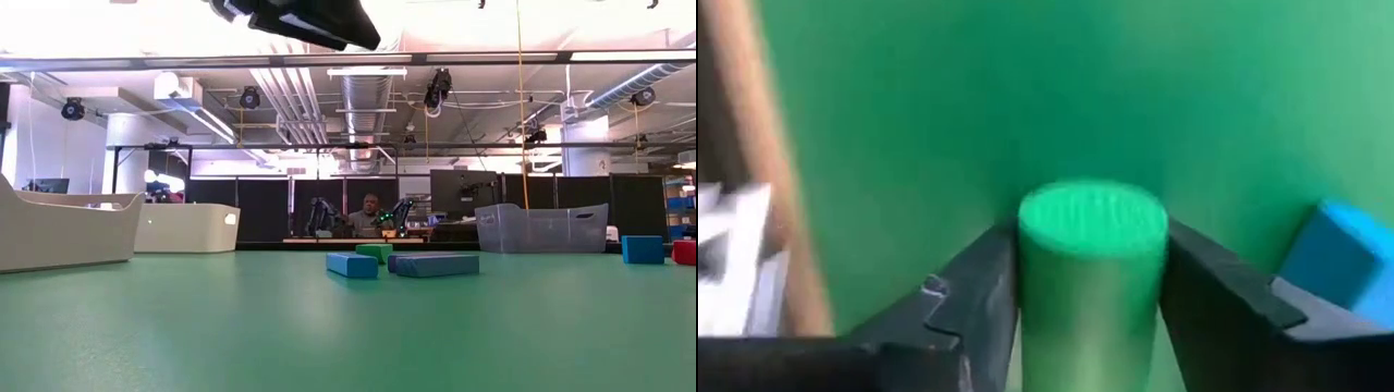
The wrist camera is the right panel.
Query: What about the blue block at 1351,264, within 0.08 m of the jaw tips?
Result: yes
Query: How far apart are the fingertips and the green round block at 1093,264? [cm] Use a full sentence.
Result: Measured at the fingertips, my distance to the green round block at 1093,264 is 2.8 cm.
